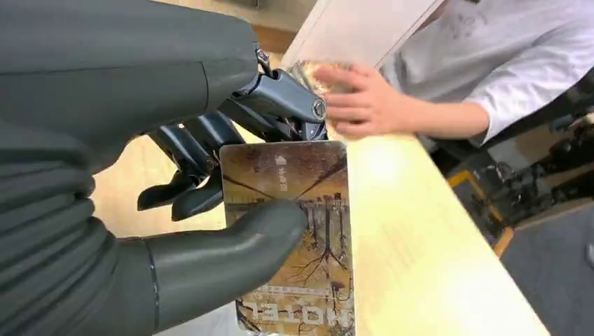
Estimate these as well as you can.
viewer distance to the spot at pixel column 375, row 117 ... 37.2 cm
the spot at pixel column 143, row 146/the spot at pixel column 508, row 97 farther from lens ... the spot at pixel column 508, row 97
further back: the spot at pixel column 160, row 218 or the spot at pixel column 523, row 89 ... the spot at pixel column 523, row 89
the spot at pixel column 490, row 116 camera distance ... 47.0 cm
